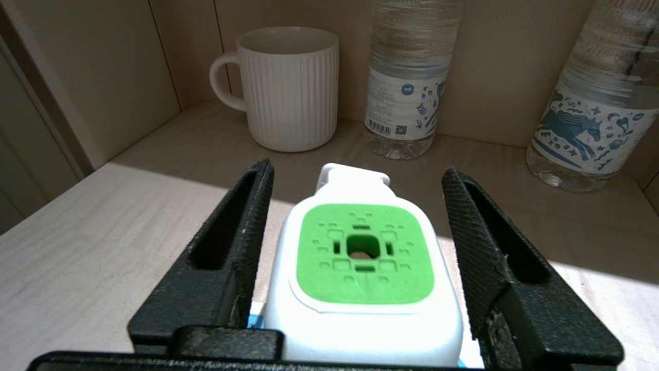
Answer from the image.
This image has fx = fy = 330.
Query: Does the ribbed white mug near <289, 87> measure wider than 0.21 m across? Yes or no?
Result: No.
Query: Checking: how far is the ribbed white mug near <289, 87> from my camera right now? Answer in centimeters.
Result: 28.2
